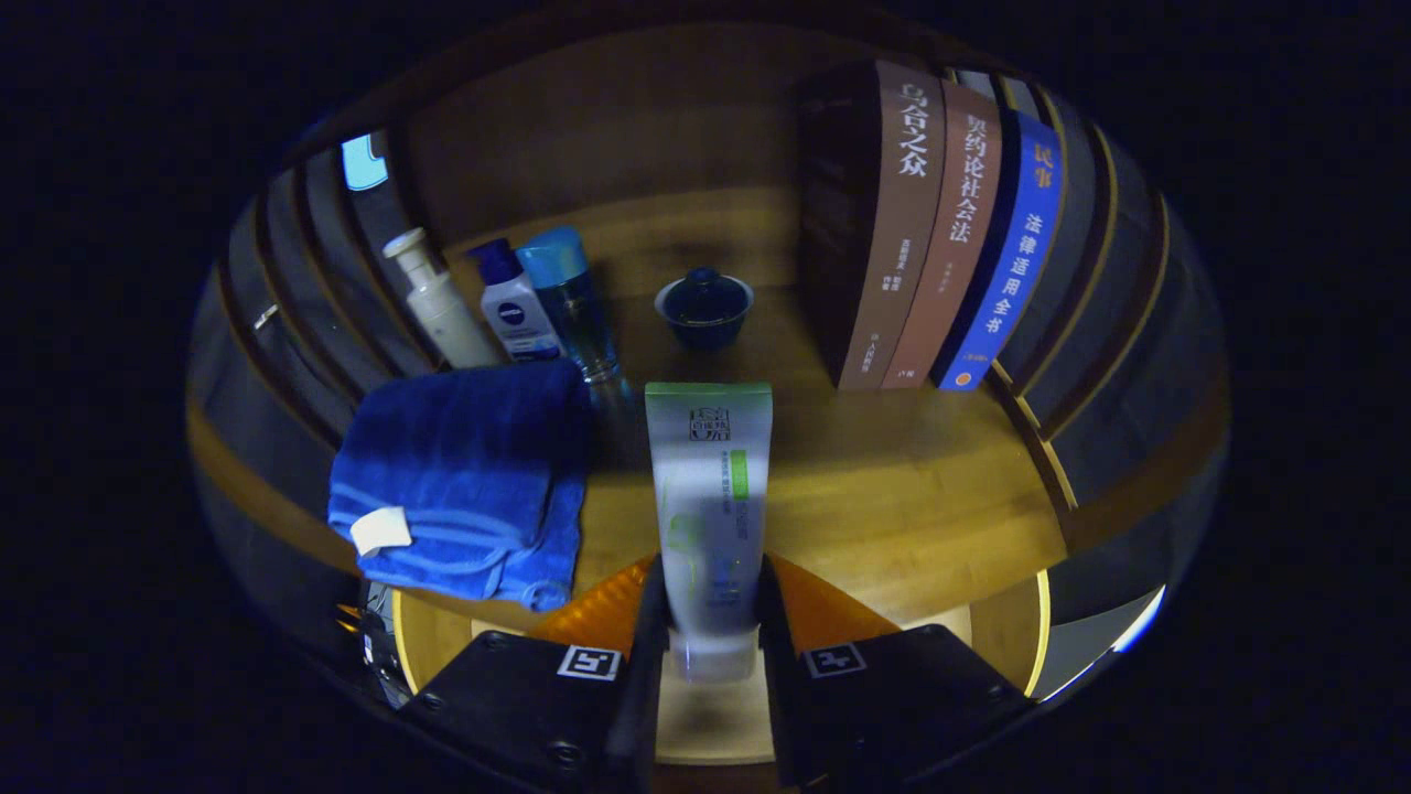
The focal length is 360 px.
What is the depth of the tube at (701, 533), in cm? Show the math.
Physical size ≈ 3.4 cm
Opposite edges: (659, 533), (764, 533)
Size in pixels = 764 − 659 = 105 px
Distance from the camera = focal length × physical size ÷ size in pixels = 360 × 3.4 ÷ 105 = 11.7 cm
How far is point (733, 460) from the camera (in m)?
0.107
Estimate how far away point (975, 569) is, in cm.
15.4
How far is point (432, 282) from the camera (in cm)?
19.0
